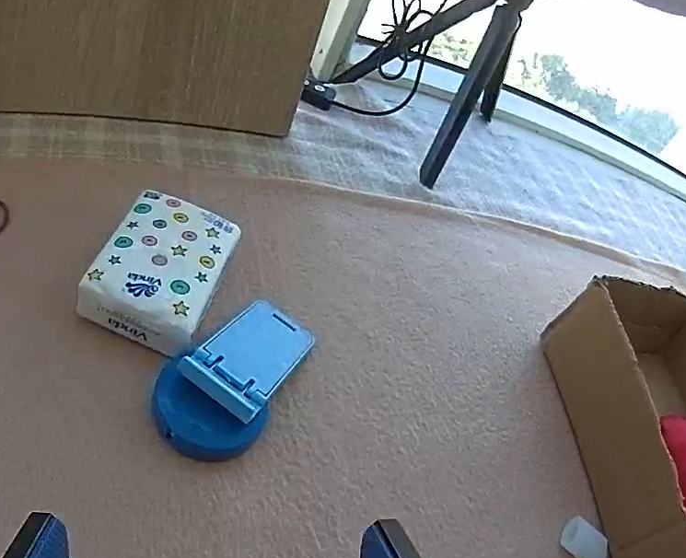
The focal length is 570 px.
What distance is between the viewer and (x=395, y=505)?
24.5cm

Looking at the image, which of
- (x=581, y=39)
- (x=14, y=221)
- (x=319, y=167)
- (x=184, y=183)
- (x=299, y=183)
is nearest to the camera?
(x=14, y=221)

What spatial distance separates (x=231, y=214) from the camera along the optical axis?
0.323 meters

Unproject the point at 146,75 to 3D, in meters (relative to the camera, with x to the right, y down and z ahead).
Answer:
(-0.119, -0.136, 0.337)

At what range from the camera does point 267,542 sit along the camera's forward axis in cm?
20.9

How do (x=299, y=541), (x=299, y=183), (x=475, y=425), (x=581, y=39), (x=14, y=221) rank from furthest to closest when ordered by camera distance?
(x=581, y=39), (x=299, y=183), (x=475, y=425), (x=14, y=221), (x=299, y=541)

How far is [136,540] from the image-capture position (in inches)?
7.37

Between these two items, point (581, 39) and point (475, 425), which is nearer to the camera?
point (475, 425)

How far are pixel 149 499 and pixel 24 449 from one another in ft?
0.180

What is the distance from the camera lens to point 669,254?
0.611m

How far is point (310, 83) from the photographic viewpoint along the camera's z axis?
45.3cm

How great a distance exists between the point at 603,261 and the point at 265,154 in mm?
322

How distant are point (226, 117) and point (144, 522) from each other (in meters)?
0.275

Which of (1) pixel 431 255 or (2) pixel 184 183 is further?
(1) pixel 431 255

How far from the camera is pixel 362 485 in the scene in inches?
9.65

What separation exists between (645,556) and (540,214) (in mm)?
312

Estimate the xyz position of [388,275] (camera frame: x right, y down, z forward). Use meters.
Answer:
(0.027, -0.002, 0.344)

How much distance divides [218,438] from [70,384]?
6.9cm

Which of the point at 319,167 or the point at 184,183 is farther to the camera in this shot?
the point at 319,167

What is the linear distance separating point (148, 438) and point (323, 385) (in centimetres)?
9.0

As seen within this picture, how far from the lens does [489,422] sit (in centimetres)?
30.3

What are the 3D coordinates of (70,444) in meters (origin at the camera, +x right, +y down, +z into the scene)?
(-0.108, 0.065, 0.200)

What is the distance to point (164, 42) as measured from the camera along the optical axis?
0.326 m
